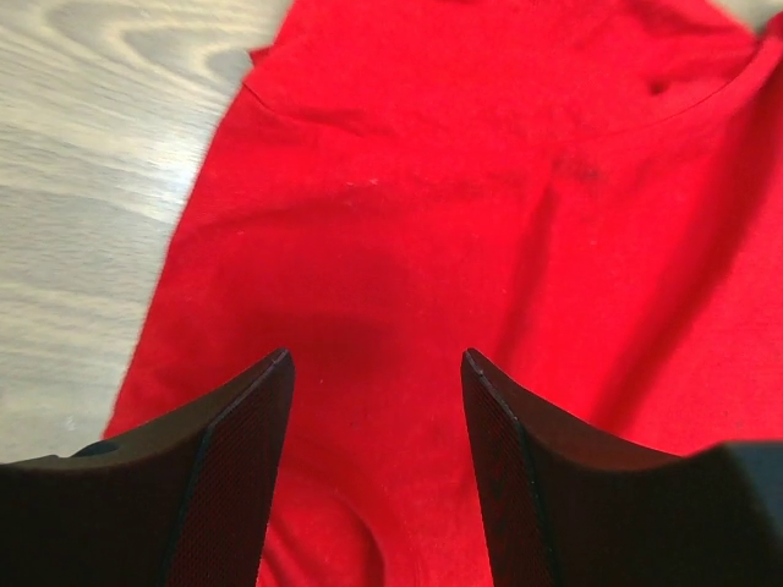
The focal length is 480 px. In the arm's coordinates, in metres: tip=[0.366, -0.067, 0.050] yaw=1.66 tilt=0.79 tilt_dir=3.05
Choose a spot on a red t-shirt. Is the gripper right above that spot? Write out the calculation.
Red t-shirt: pixel (540, 184)
Going straight down, the gripper lands at: (362, 339)
Gap right in the image ≈ 0.068 m
Gap up in the image ≈ 0.058 m
Image right, in the arm's axes = (cos(yaw), sin(yaw)) = (cos(1.66), sin(1.66)) = (-0.089, 0.996)
Image up, in the arm's axes = (-sin(yaw), cos(yaw)) = (-0.996, -0.089)
Move = gap right × image right + gap up × image up = 0.068 × (-0.089, 0.996) + 0.058 × (-0.996, -0.089) = (-0.064, 0.063) m
Target = tip + move = (0.366, -0.067) + (-0.064, 0.063) = (0.302, -0.004) m
Length of the move = √((-0.064)² + 0.063²) = 0.090 m
Lined up (within 0.02 m)? 0.090 ≥ 0.02, so no
